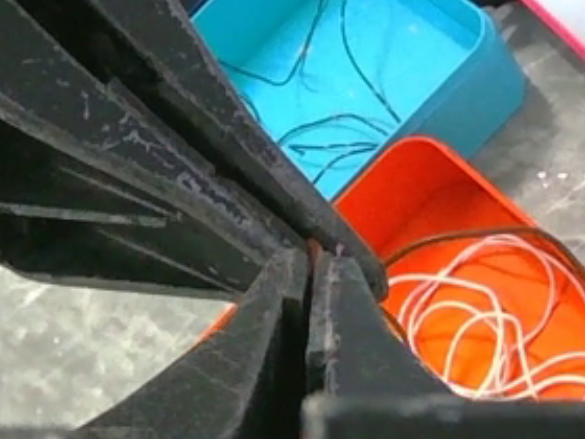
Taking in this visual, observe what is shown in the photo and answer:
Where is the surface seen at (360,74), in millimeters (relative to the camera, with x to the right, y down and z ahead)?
(42, -89, 550)

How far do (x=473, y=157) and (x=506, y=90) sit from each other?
0.134 ft

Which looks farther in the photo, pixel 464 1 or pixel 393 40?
pixel 393 40

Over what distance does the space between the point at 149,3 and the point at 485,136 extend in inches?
13.79

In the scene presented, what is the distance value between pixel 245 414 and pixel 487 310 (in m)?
0.38

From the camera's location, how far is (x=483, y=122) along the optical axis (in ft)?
1.55

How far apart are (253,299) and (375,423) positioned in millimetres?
84

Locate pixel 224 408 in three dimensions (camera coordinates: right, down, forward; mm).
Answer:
(-6, 17, 84)

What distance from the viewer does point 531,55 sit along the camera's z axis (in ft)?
1.61

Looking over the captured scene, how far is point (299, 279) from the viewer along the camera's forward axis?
0.423 feet

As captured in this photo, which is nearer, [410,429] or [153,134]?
[410,429]

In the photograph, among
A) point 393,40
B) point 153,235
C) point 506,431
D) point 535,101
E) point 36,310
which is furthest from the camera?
point 36,310

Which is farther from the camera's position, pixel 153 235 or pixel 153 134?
pixel 153 235

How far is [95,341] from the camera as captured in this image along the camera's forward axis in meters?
0.58

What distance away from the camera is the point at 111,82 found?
157mm

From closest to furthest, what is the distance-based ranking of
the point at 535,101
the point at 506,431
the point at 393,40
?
1. the point at 506,431
2. the point at 535,101
3. the point at 393,40

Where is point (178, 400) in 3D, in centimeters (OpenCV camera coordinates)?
(-1.0, 1.6, 8.6)

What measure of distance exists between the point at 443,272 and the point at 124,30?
328 mm

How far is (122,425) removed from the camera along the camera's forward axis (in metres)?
0.08

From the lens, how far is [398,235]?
0.49 metres

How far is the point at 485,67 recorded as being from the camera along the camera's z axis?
1.477 ft

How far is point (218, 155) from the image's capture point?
0.16 metres

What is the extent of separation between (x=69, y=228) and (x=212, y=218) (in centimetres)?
4.6
